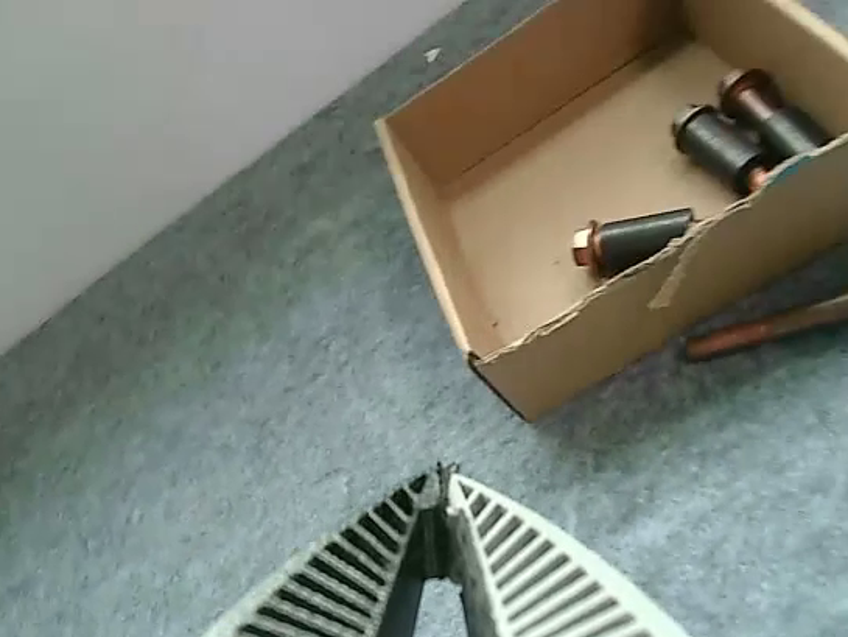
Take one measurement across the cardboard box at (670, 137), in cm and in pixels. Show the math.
Real span: about 15.1 cm
Edges: (431, 277), (843, 37)
Span in the image = sqrt((843 - 431)^2 + (277 - 37)^2) = 477 px
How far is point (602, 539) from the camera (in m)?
0.231
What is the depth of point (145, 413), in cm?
39.1
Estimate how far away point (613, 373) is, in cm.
25.8
